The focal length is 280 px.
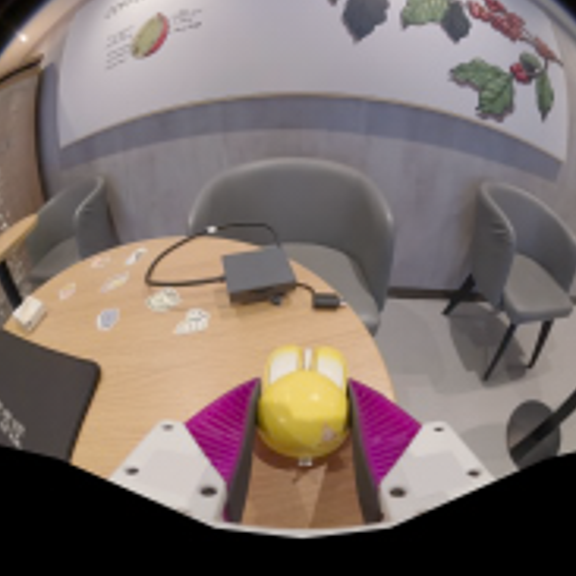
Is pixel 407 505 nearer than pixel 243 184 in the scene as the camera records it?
Yes

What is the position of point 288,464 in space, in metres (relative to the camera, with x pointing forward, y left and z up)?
(0.158, 0.002, -0.118)

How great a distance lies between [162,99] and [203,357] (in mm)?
1298

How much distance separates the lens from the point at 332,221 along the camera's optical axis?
3.310ft

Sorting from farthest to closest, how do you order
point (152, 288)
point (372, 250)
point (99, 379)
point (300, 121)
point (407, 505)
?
point (300, 121) > point (372, 250) > point (152, 288) > point (99, 379) > point (407, 505)

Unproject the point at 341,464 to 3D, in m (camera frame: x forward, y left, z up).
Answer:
(0.155, -0.034, -0.119)

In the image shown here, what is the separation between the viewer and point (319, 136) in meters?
1.062

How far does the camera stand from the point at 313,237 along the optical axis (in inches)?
42.00

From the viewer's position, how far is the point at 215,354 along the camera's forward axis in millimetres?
238

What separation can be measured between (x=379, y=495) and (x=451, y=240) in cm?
152.4

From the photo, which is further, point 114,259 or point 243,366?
point 114,259

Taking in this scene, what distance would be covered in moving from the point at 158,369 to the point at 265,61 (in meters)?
1.173

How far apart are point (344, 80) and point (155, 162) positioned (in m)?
0.984

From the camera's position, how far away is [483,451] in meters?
0.714

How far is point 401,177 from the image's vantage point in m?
1.124

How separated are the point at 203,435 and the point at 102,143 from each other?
66.53 inches

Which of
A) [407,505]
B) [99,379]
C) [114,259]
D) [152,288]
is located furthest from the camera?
[114,259]

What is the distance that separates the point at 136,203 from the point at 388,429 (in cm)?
164.4

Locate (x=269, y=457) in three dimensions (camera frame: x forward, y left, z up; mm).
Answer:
(161, 14, -115)

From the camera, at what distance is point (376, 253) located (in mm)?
808

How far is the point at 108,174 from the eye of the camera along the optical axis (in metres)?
1.244

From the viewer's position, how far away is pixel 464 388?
97.1 cm
